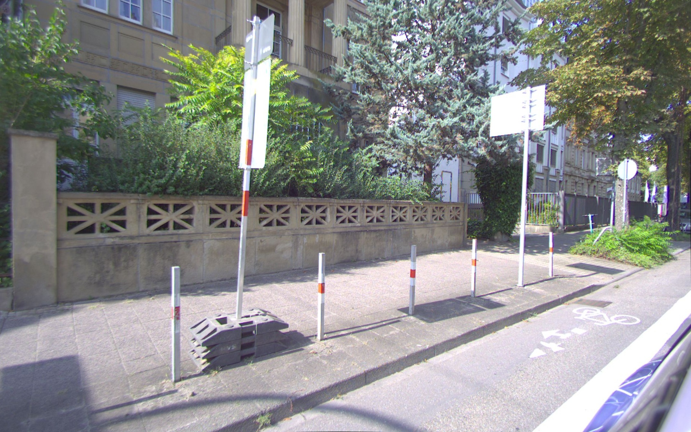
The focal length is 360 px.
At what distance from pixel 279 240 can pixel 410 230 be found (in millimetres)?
4065

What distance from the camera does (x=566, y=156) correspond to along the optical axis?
37204mm

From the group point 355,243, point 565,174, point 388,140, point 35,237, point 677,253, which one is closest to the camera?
point 35,237

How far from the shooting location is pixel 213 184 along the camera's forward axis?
583 cm

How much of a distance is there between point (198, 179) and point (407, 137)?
5.23 meters

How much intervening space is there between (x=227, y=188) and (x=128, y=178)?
1.49 metres

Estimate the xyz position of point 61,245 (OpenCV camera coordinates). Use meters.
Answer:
(-3.53, 0.41, 4.51)

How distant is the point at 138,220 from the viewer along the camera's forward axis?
5.12 m

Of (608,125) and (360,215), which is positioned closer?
(360,215)

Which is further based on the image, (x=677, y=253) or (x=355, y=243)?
(x=677, y=253)

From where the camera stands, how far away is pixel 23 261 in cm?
421

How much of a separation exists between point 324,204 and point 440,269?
2.76 meters

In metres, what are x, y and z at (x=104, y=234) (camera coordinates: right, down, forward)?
(-3.20, 0.30, 4.84)

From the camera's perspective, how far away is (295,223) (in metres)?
6.96

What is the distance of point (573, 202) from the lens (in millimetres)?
19842

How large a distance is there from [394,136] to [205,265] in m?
5.76

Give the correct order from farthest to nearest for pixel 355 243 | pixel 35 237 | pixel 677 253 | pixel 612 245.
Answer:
pixel 677 253
pixel 612 245
pixel 355 243
pixel 35 237

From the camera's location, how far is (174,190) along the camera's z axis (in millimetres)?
5621

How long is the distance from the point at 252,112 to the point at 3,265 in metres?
3.83

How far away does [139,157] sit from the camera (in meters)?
5.27

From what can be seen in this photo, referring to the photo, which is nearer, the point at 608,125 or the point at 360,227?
the point at 360,227

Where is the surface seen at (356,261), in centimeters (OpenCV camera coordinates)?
(36, 106, 795)

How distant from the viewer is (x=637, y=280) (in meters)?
7.63
